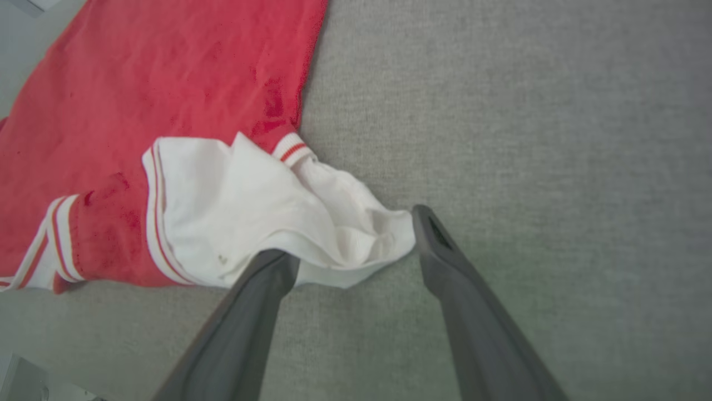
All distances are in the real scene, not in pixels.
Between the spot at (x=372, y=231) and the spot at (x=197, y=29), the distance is 18.5cm.
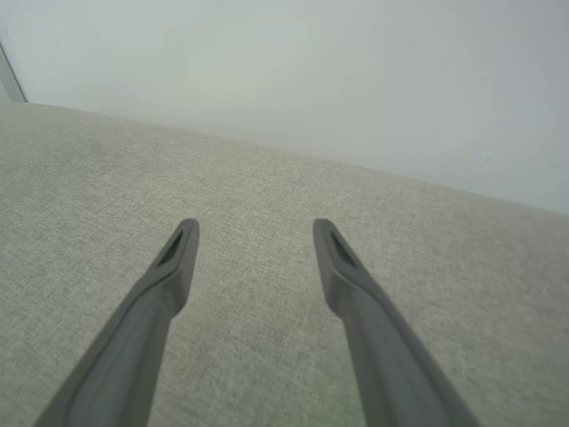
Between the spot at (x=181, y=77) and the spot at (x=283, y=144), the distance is 20.6cm.
